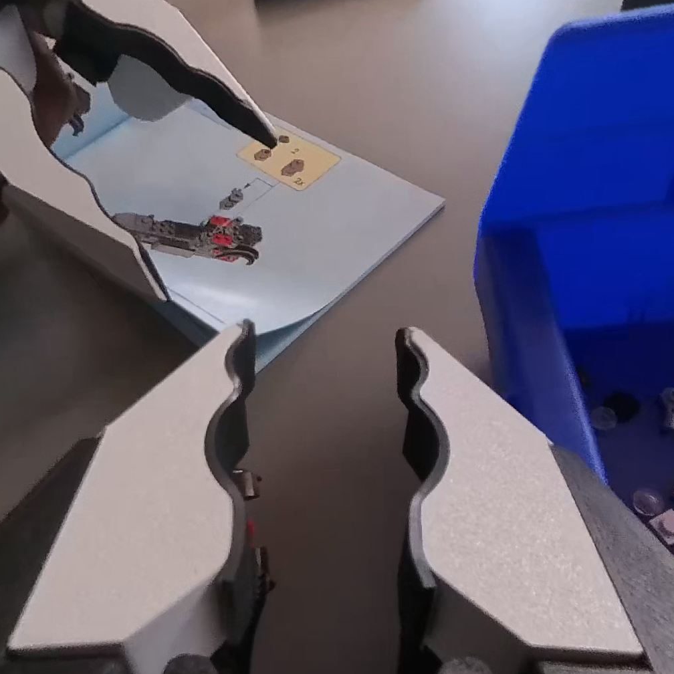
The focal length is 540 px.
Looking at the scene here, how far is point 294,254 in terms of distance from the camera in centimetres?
24.5

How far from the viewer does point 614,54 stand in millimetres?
136

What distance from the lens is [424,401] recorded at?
0.104 meters

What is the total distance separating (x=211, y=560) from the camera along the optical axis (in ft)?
0.229

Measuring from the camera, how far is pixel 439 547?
0.074 meters

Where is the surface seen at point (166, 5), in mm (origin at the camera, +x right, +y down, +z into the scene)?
(-70, -133, 230)

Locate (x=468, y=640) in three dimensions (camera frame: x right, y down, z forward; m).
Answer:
(0.017, 0.039, 0.065)

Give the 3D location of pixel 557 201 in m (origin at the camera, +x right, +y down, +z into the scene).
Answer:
(0.065, -0.039, 0.165)

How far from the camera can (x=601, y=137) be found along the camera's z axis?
0.151 meters

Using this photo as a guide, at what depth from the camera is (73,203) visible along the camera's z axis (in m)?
0.193

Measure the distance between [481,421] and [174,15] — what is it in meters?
0.218

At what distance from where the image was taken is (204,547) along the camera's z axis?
0.236 feet

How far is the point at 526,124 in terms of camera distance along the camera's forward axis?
0.490 ft
